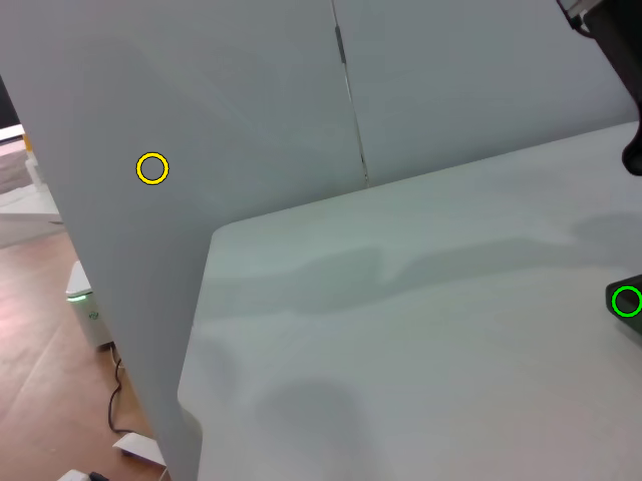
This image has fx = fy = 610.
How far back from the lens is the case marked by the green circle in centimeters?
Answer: Roughly 39.1 centimeters from the viewpoint.
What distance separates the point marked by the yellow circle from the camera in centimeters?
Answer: The point marked by the yellow circle sits about 71.4 centimeters away.
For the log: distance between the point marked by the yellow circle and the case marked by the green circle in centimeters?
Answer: roughly 52.6 centimeters
